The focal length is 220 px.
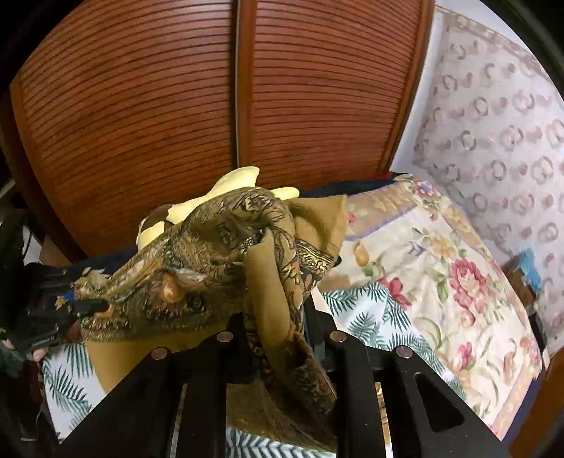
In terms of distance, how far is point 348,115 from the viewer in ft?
2.285

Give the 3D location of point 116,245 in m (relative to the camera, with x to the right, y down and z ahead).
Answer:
(-0.556, 0.035, 0.587)

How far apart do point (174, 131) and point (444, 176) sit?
1520 millimetres

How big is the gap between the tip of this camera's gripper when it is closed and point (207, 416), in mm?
88

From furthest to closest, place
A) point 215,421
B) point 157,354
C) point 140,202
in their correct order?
point 140,202
point 157,354
point 215,421

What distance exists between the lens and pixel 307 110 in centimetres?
60.3

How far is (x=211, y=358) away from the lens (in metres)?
0.072

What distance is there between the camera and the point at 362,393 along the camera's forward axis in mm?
56

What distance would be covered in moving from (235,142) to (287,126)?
15.8 centimetres

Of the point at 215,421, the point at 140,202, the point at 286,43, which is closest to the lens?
the point at 215,421

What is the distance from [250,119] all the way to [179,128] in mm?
190

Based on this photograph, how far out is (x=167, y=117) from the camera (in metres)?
0.447

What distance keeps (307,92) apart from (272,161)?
245mm

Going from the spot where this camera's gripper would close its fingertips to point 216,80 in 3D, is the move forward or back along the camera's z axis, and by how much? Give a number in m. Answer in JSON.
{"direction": "forward", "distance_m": 0.310}

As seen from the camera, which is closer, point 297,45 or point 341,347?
point 341,347

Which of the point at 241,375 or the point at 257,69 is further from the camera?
the point at 257,69

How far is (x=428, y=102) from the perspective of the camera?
3.588 feet

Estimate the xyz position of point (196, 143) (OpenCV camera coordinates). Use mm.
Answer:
(-239, -245, 537)

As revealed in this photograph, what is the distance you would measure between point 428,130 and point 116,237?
1784 millimetres

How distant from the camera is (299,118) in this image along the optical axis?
0.612 m

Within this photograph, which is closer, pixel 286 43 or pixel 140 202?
pixel 286 43

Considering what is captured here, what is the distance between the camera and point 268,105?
0.531 m

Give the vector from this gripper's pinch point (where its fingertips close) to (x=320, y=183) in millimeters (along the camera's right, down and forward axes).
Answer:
(140, -241, 742)

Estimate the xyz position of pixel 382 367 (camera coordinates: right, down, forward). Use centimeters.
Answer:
(3.9, 5.4, 7.3)

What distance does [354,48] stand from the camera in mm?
490

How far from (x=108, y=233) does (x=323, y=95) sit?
2.612 ft

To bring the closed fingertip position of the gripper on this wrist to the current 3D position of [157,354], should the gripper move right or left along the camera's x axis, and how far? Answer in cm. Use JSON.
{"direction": "left", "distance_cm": 5.2}
